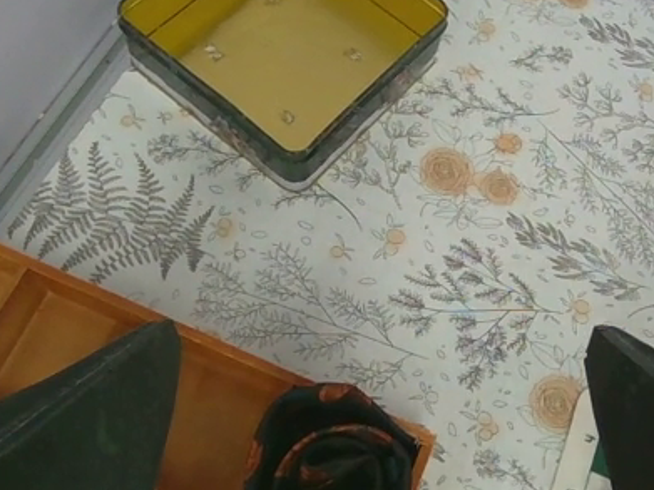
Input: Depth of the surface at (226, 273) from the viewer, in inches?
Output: 19.1 in.
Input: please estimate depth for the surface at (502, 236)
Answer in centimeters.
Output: 50.5 cm.
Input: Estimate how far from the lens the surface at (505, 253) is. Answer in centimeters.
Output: 50.0 cm.
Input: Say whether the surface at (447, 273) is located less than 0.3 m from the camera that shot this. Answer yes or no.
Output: No.
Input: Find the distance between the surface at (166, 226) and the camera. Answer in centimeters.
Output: 49.7 cm.
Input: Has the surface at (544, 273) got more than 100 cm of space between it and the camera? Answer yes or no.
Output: No.
